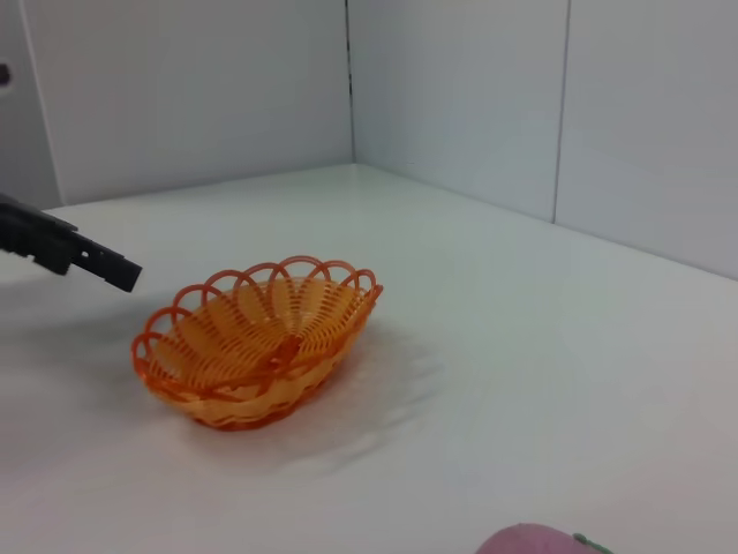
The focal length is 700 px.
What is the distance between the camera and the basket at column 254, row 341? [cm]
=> The camera is 44.1 cm from the basket at column 254, row 341.
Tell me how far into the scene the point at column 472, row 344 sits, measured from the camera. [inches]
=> 18.1 in from the camera.
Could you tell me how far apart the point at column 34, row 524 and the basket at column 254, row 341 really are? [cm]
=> Just about 16.4 cm.
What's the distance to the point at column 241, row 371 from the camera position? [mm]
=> 414 mm, roughly.
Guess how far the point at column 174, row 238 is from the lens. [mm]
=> I'd say 708 mm.
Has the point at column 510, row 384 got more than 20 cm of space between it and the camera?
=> Yes
